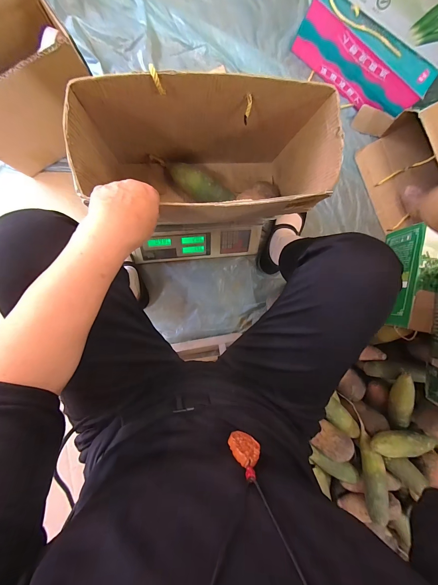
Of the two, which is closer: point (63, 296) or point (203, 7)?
point (63, 296)

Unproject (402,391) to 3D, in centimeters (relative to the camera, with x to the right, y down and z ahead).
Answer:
(48.0, 25.9, 67.9)

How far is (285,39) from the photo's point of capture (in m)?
0.71

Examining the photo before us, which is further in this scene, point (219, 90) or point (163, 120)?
point (163, 120)

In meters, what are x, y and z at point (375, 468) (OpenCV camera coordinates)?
(0.411, 0.463, 0.685)

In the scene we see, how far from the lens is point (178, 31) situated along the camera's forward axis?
662mm

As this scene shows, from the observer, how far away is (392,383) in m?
0.71

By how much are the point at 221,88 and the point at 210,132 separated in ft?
0.37

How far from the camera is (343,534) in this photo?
21.2 centimetres

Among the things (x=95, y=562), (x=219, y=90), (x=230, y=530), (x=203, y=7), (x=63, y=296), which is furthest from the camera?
(x=203, y=7)

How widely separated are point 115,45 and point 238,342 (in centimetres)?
79.7

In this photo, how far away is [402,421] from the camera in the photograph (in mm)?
709

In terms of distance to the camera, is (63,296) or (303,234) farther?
(303,234)

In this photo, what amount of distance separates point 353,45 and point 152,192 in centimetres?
67.8

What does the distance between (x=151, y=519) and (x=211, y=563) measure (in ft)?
0.17

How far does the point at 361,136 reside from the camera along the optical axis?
29.42 inches

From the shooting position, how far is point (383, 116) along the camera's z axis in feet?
2.27

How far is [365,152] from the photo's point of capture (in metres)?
0.76

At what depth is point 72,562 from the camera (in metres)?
0.16

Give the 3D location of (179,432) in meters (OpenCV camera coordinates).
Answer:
(-0.045, 0.161, 0.300)

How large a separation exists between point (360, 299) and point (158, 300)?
52.5 centimetres

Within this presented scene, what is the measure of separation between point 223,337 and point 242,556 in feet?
1.90

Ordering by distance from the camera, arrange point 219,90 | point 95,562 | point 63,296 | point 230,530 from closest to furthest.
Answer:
point 95,562
point 230,530
point 63,296
point 219,90
